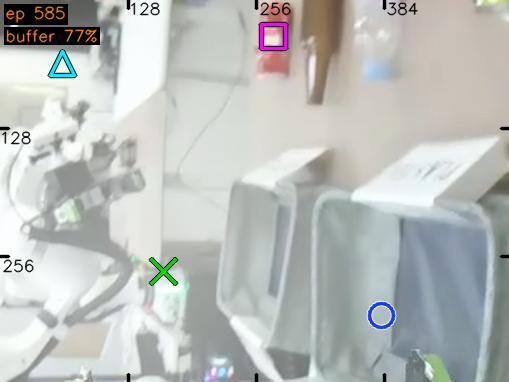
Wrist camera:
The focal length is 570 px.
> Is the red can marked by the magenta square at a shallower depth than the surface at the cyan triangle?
Yes
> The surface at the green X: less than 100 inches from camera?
Yes
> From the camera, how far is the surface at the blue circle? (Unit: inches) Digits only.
25.5
